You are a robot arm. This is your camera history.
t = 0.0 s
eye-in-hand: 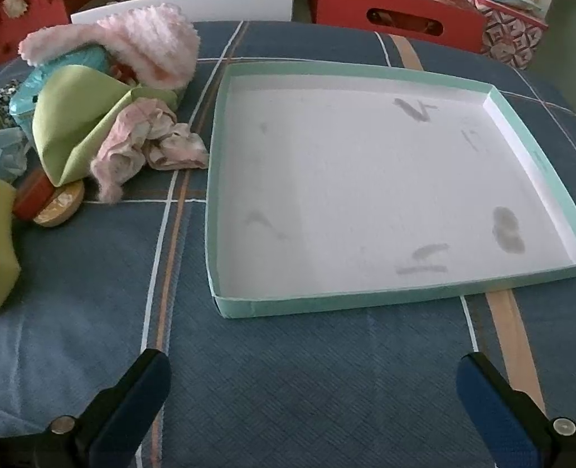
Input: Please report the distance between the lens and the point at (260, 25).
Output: The point at (260, 25) lies at roughly 429 millimetres from the camera.
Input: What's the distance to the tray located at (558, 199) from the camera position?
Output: The z-distance from the camera to the tray located at (558, 199) is 243 millimetres.
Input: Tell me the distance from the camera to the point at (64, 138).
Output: The camera depth at the point at (64, 138) is 204 millimetres.
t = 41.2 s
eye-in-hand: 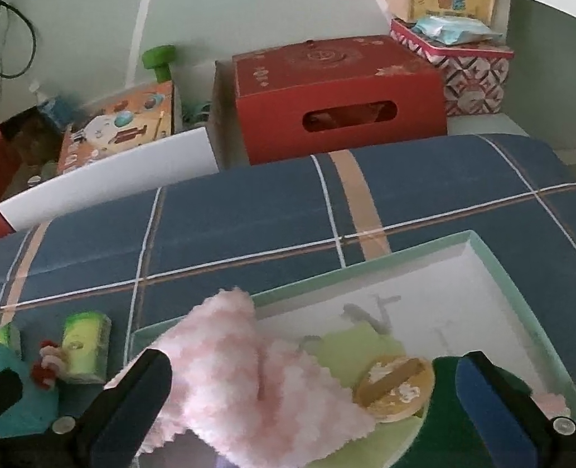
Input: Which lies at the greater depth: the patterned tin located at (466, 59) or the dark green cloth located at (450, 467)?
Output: Of the pair the patterned tin located at (466, 59) and the dark green cloth located at (450, 467), the one farther out is the patterned tin.
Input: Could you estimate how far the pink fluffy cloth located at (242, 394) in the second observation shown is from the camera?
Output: Measured from the camera, the pink fluffy cloth located at (242, 394) in the second observation shown is 163 millimetres away.
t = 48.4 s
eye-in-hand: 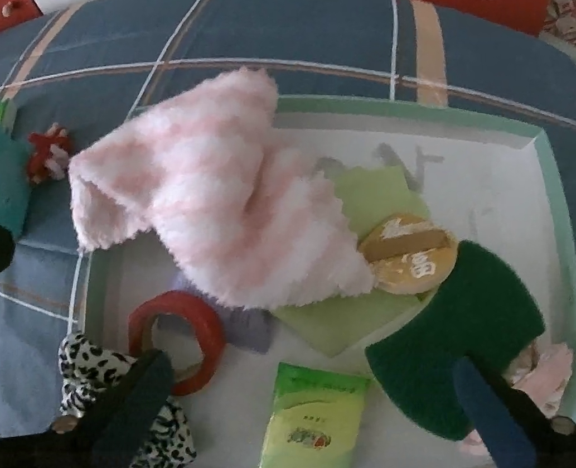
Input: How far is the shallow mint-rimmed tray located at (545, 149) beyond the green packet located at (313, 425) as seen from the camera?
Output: The depth gap between the green packet located at (313, 425) and the farther shallow mint-rimmed tray located at (545, 149) is 41 millimetres.
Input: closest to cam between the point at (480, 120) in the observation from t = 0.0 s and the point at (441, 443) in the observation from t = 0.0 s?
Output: Of the point at (480, 120) in the observation from t = 0.0 s and the point at (441, 443) in the observation from t = 0.0 s, the shallower in depth is the point at (441, 443) in the observation from t = 0.0 s.
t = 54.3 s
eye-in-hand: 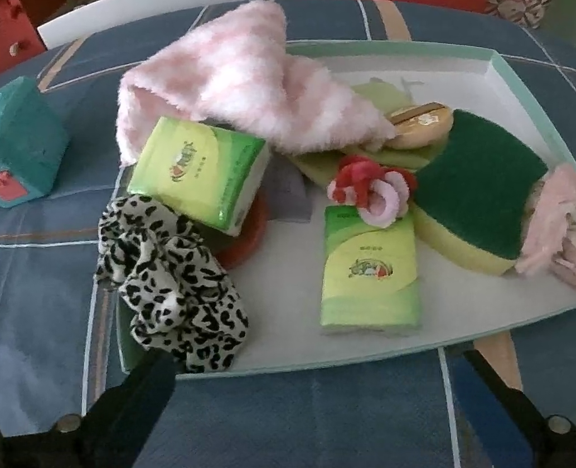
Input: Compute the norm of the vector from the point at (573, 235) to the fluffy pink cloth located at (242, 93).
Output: The fluffy pink cloth located at (242, 93) lies at a distance from the point at (573, 235) of about 209 millimetres.
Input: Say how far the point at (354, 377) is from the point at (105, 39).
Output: The distance from the point at (354, 377) to the point at (105, 39) is 503 millimetres.
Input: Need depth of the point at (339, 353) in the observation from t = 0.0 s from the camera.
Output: Relative to the camera, the point at (339, 353) in the observation from t = 0.0 s sits at a depth of 180 millimetres.
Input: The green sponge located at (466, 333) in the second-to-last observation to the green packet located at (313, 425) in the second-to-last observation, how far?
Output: The distance from the green sponge located at (466, 333) in the second-to-last observation to the green packet located at (313, 425) in the second-to-last observation is 91 millimetres.
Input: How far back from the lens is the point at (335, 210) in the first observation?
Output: The distance between the lens and the point at (335, 210) in the first observation is 234 millimetres.
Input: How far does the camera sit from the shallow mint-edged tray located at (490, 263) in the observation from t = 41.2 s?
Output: The camera is separated from the shallow mint-edged tray located at (490, 263) in the observation from t = 41.2 s by 246 millimetres.
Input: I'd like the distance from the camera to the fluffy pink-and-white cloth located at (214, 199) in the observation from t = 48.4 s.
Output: The camera depth at the fluffy pink-and-white cloth located at (214, 199) in the observation from t = 48.4 s is 133 millimetres.
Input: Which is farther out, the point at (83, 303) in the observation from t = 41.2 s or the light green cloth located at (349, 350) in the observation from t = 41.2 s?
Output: For the point at (83, 303) in the observation from t = 41.2 s versus the light green cloth located at (349, 350) in the observation from t = 41.2 s, the deeper object is the point at (83, 303) in the observation from t = 41.2 s.
